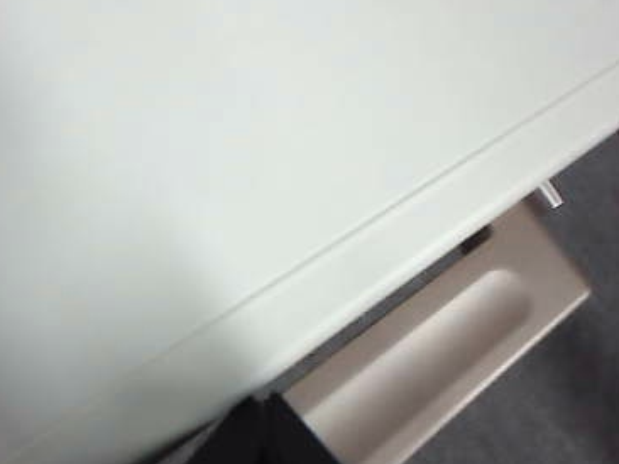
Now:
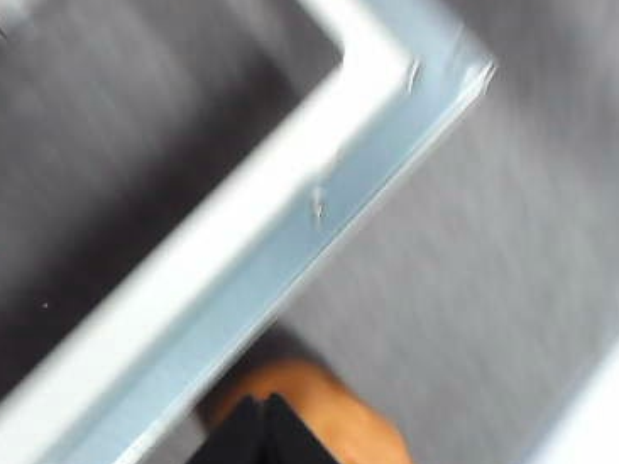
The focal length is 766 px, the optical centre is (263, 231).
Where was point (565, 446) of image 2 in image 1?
out of view
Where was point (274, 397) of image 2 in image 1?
on the gripper
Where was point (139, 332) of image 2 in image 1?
out of view
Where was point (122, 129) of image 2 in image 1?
out of view
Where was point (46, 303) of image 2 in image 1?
out of view
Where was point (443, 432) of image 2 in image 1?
out of view
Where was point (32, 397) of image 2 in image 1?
out of view
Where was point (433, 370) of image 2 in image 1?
out of view
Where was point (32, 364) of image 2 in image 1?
out of view
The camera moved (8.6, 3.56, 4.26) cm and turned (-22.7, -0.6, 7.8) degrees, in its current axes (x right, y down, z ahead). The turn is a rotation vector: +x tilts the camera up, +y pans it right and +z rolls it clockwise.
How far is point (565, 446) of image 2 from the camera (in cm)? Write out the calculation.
Same point in image 1: out of view, so can't triangulate
Depth by eye ≈ 35.9 cm
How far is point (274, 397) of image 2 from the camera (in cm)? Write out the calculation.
Same point in image 1: it moves with the camera, so can't triangulate
Depth by eye ≈ 11.9 cm
